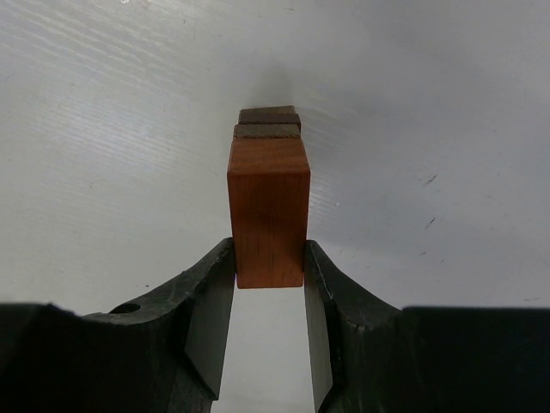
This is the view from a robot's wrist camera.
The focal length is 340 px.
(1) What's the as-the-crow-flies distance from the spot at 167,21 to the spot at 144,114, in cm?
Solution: 4.8
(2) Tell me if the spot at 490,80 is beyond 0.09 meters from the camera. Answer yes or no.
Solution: Yes.
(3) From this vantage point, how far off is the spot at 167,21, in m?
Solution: 0.156
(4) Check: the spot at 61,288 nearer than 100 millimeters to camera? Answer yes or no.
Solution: No.
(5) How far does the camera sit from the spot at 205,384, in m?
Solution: 0.091
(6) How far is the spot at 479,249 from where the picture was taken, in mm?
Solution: 257
